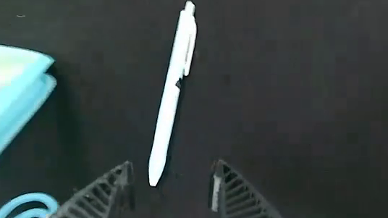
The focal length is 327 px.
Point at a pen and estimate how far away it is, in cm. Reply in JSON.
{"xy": [172, 93], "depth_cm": 24.7}
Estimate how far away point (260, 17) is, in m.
0.264
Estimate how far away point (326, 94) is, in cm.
24.8
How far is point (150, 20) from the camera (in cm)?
26.6
